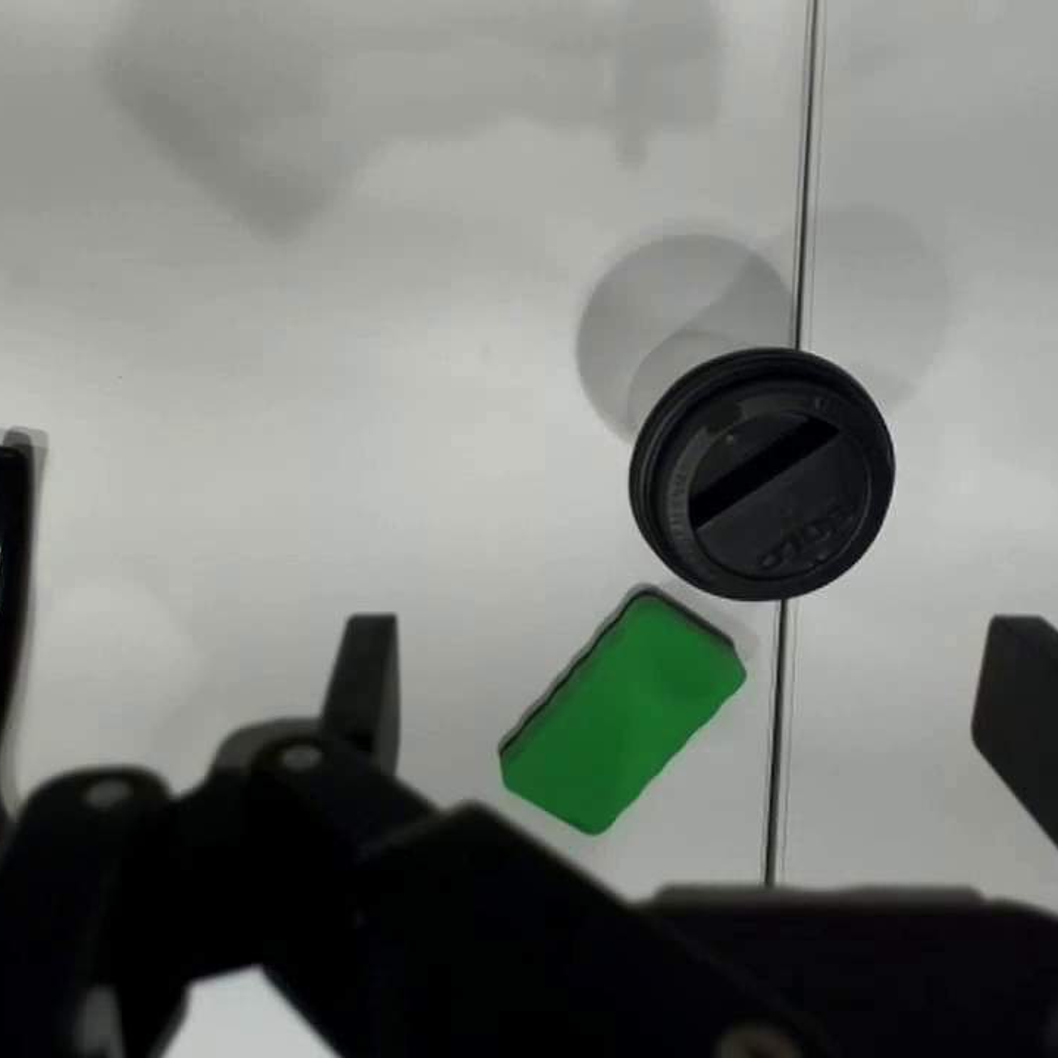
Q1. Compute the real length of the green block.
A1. 4.1 inches

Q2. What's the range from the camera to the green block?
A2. 17.3 inches

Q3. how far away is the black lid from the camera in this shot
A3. 12.2 inches

